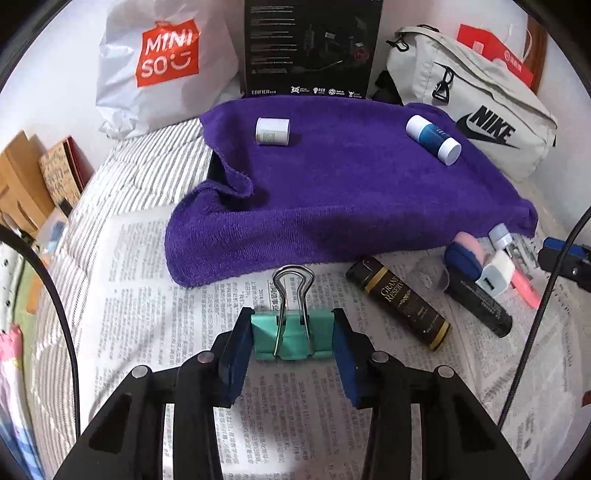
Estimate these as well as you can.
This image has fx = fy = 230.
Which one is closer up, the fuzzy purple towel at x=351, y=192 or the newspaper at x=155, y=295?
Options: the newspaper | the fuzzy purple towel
the newspaper
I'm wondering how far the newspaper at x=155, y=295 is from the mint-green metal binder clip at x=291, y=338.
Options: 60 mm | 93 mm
93 mm
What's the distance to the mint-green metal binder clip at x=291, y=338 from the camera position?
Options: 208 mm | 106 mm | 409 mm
106 mm
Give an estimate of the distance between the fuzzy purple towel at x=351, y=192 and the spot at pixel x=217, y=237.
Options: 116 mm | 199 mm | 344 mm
116 mm
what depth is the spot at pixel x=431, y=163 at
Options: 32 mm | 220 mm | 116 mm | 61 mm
220 mm
